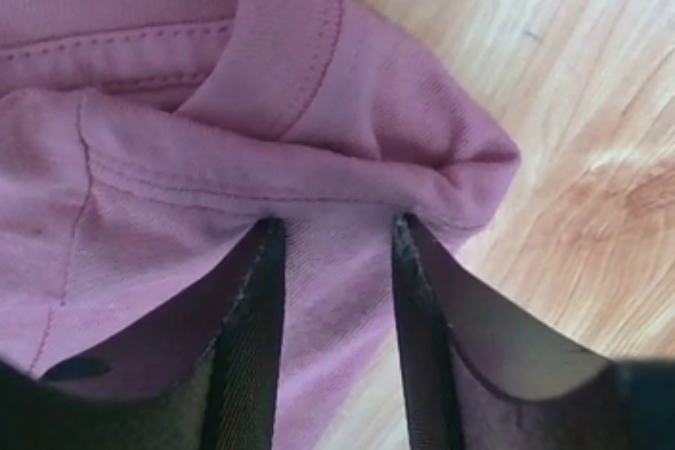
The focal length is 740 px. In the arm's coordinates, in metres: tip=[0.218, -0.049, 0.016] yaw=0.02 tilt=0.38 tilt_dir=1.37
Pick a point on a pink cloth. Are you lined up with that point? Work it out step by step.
Pink cloth: at (12, 140)
Spot straight below the gripper: (339, 238)
Error right in the picture ≈ -0.057 m
Error up in the picture ≈ 0.026 m
Picture right, in the arm's axes = (cos(yaw), sin(yaw)) = (cos(0.02), sin(0.02)) = (1.000, 0.020)
Picture up, in the arm's axes = (-sin(yaw), cos(yaw)) = (-0.020, 1.000)
Move = error right · picture right + error up · picture up = -0.057 · (1.000, 0.020) + 0.026 · (-0.020, 1.000) = (-0.058, 0.025) m
Goal = tip + move = (0.218, -0.049) + (-0.058, 0.025) = (0.160, -0.024) m
Distance to move = √((-0.058)² + 0.025²) = 0.063 m
Lined up (within 0.02 m)? 0.063 ≥ 0.02, so no
